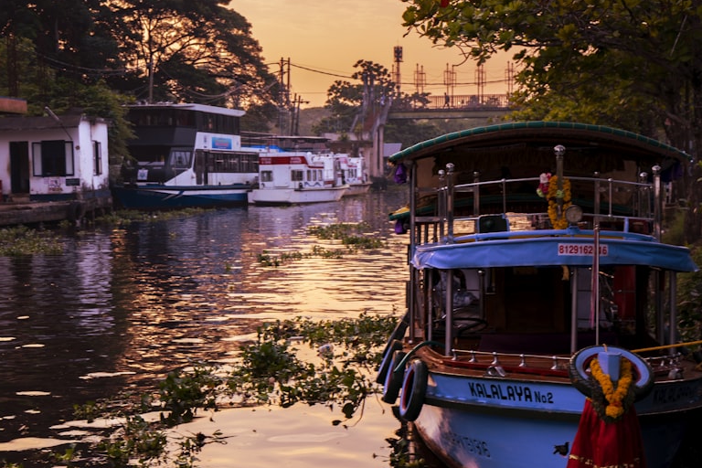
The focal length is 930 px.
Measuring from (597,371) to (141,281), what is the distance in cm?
2014

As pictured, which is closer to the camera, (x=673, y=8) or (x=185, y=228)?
(x=673, y=8)

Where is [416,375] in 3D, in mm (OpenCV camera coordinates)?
(707, 1532, 10092)

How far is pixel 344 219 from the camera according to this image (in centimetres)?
5506

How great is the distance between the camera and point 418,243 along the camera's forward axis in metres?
14.3

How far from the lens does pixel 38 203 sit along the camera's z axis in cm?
4466

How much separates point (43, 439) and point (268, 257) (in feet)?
69.2

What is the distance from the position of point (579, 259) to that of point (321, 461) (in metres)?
4.01

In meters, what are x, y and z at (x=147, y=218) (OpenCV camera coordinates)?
(-11.61, -0.86, 52.66)

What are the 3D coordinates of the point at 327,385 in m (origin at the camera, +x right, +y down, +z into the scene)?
(-0.36, 2.32, 14.22)

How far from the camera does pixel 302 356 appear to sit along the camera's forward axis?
1659 cm

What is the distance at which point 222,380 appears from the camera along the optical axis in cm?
1442

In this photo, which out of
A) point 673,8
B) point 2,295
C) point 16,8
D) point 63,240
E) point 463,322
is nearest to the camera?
point 463,322

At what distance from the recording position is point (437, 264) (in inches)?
411

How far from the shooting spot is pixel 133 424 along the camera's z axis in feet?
38.9

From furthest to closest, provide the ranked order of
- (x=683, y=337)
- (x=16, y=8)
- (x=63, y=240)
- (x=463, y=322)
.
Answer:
(x=16, y=8) > (x=63, y=240) > (x=683, y=337) > (x=463, y=322)

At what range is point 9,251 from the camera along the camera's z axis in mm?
32771

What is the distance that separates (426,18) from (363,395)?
570cm

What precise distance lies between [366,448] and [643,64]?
39.9 feet

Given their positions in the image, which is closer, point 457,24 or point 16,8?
point 457,24

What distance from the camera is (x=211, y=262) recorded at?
3152 cm

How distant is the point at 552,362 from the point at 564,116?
59.9ft
